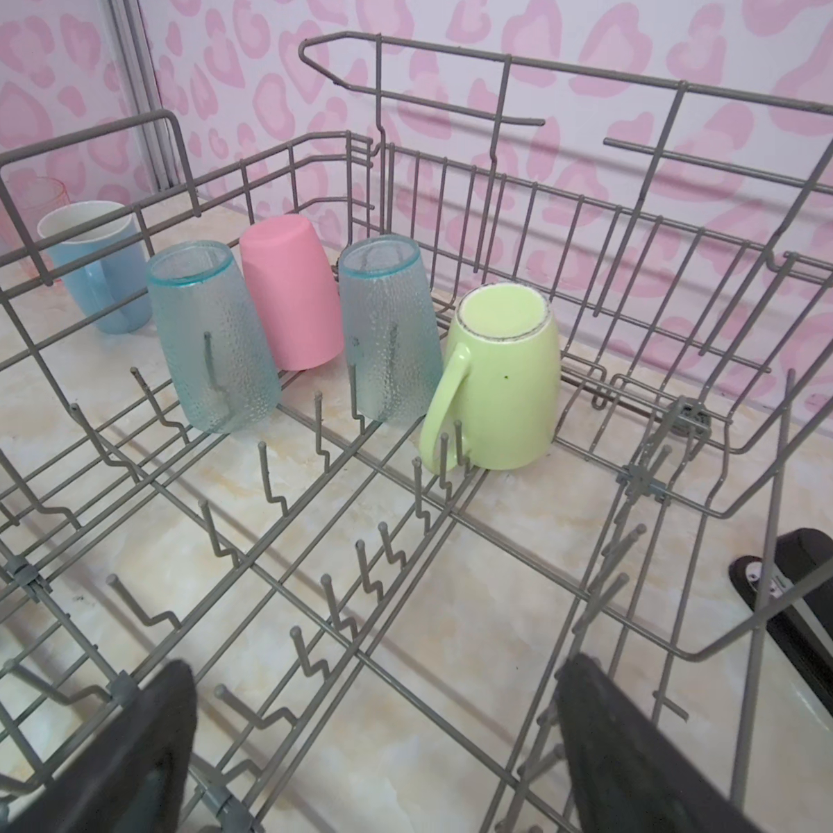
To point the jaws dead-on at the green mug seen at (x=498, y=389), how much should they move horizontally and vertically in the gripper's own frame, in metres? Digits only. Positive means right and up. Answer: [0.084, -0.031]
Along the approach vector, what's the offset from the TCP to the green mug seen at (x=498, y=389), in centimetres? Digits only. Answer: 21.3
